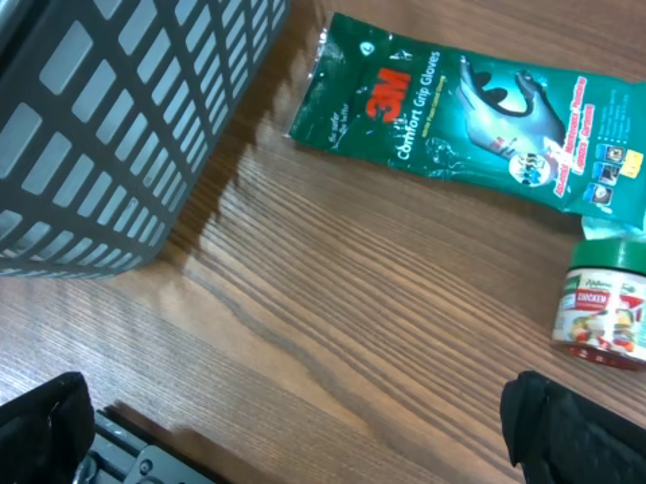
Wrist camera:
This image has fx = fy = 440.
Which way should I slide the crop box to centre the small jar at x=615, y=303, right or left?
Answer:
Right
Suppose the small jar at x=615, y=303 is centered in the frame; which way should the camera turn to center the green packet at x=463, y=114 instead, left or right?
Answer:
Left
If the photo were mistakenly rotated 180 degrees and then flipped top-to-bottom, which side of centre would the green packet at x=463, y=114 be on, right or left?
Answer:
Left
